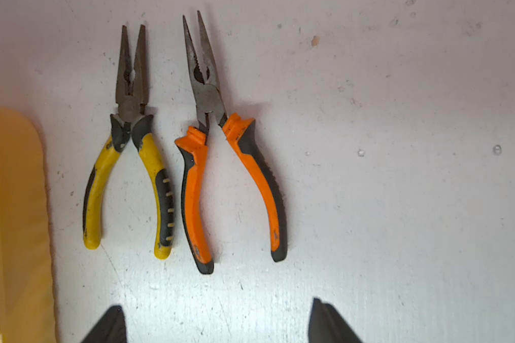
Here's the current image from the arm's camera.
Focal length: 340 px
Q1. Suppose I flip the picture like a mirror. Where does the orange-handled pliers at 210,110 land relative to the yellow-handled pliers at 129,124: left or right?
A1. left

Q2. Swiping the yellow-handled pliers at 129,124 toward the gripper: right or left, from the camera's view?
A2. right

